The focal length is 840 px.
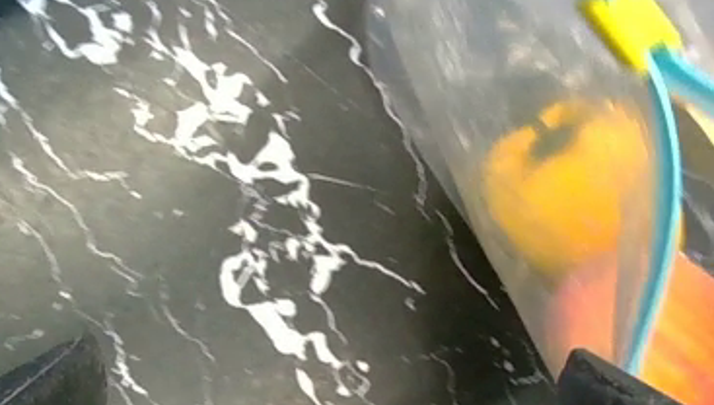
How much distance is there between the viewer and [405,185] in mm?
379

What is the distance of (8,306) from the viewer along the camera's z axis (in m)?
0.311

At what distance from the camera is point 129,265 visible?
330mm

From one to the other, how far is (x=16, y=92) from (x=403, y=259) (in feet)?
0.570

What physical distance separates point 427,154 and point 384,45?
0.172 ft

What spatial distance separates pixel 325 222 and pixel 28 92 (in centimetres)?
13.0

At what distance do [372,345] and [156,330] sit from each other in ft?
0.307

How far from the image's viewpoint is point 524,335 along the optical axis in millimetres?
394

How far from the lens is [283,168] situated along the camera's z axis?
0.359 metres

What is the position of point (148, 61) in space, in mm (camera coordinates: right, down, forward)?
(-84, -57, 342)

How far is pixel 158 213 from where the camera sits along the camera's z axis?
0.337 metres

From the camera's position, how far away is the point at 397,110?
382 millimetres

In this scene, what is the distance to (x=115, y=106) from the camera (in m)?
0.335

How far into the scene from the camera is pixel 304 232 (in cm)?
35.9

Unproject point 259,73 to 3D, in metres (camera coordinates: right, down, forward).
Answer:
(-0.041, -0.054, 0.360)

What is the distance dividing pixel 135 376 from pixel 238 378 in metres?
0.042

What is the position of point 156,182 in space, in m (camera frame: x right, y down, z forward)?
(-0.081, -0.008, 0.338)

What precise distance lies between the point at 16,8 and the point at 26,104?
37mm
